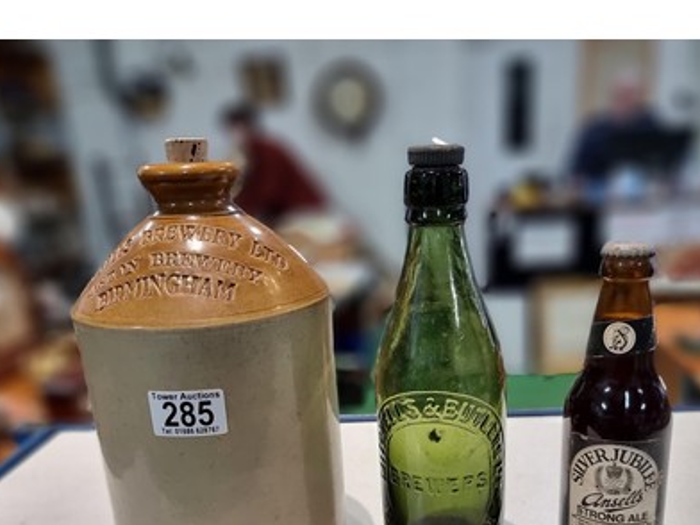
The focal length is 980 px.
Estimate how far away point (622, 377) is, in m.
0.539
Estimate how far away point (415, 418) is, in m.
0.575
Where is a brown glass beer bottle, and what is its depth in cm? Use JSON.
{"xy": [615, 433], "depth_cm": 53.9}
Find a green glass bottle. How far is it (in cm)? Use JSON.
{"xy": [440, 391], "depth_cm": 58.5}
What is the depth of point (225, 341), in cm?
50.6
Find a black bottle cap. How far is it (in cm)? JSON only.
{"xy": [436, 156], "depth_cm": 50.7}
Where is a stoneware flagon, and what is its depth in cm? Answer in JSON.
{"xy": [215, 404], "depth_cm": 51.5}
